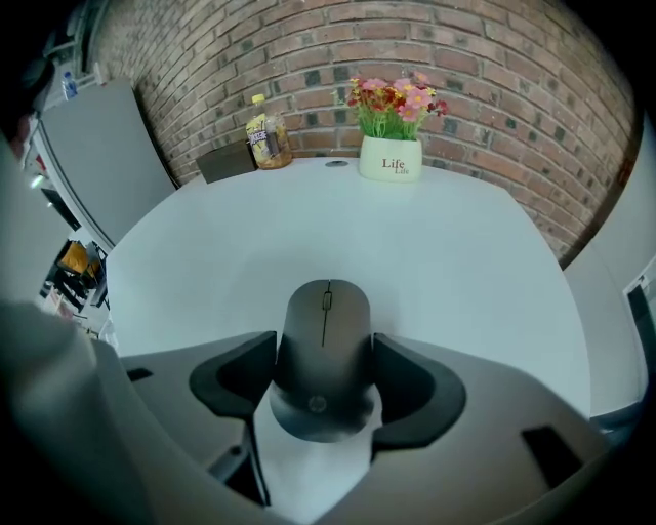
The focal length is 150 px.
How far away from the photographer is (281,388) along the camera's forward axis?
0.088 m

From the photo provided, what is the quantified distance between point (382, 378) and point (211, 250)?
9.98 inches

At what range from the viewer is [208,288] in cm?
15.4

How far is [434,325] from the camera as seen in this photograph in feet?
0.358

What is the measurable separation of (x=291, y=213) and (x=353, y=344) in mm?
199

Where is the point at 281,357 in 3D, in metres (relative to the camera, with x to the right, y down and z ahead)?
(-0.034, 0.070, 0.099)

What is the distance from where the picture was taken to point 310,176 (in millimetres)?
321

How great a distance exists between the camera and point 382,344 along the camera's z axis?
91mm

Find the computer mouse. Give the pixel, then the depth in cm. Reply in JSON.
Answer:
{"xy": [326, 307], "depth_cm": 10.6}

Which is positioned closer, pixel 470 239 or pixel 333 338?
pixel 333 338

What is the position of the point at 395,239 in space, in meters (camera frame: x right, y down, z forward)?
(0.080, -0.025, 0.175)

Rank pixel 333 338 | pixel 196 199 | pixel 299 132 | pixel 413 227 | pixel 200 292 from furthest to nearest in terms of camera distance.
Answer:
pixel 299 132 → pixel 196 199 → pixel 413 227 → pixel 200 292 → pixel 333 338

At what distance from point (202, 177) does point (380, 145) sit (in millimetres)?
733

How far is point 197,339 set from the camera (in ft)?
0.378

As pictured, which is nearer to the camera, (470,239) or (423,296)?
(423,296)

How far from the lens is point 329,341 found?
9.5cm

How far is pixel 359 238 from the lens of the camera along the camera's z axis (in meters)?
0.181

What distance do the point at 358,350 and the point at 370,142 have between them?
0.319 metres
